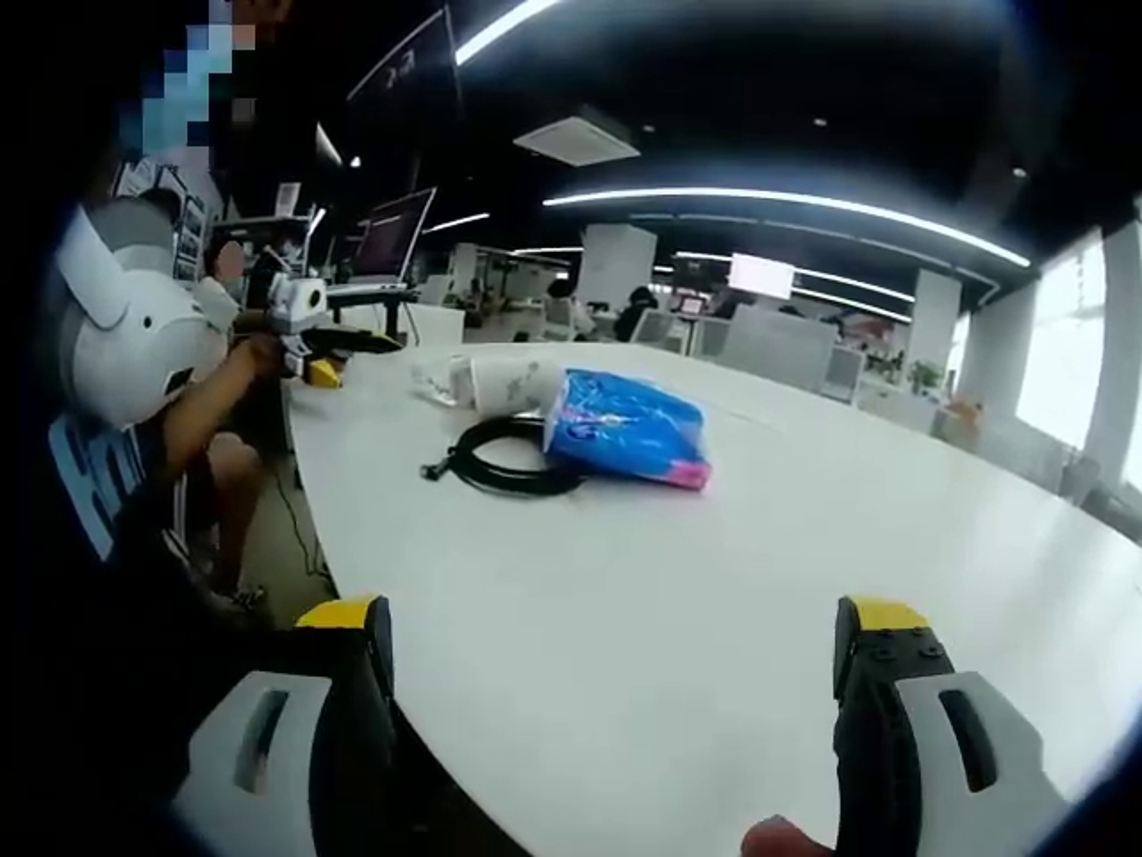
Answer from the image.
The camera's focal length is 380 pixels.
Query: The blue plastic packet @ (616, 424) — depth in cm? Roughly is fine.
Result: ~30cm
Query: Along whichever side is longest, how long is the blue plastic packet @ (616, 424) in cm? Roughly is fine.
Result: ~13cm
